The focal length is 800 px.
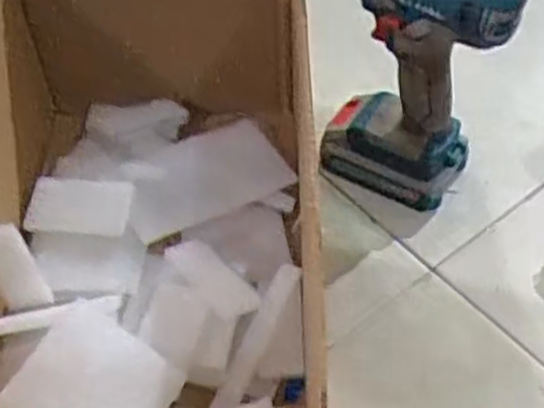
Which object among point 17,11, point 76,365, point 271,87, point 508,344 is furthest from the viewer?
point 271,87

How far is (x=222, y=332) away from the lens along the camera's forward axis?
0.53 m

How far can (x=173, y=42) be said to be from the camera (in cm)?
67.5

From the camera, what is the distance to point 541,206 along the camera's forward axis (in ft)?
2.12

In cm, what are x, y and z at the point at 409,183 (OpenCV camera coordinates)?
(11.2, -1.6, 64.3)

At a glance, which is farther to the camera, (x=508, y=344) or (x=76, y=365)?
(x=508, y=344)

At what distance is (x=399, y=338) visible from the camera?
0.58m

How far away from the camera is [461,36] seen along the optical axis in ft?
1.74

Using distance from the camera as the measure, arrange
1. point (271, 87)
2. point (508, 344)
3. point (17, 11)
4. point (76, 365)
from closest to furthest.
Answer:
point (76, 365) < point (508, 344) < point (17, 11) < point (271, 87)

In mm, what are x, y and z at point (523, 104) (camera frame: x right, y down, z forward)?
(240, -95, 756)

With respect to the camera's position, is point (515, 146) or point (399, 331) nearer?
point (399, 331)

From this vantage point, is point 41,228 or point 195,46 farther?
point 195,46

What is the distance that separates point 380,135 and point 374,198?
0.177 ft

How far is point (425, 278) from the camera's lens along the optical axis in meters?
0.61

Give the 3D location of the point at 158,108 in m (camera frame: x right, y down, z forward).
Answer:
(-0.094, -0.079, 0.679)

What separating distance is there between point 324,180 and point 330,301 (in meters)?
0.12

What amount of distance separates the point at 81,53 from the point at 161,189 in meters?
0.15

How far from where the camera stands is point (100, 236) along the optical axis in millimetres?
578

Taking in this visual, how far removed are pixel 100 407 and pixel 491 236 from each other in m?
0.33

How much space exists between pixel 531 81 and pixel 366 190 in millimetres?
234

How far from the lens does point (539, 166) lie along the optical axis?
2.224 feet

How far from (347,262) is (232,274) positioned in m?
0.11

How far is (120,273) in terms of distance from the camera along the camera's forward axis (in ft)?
1.87
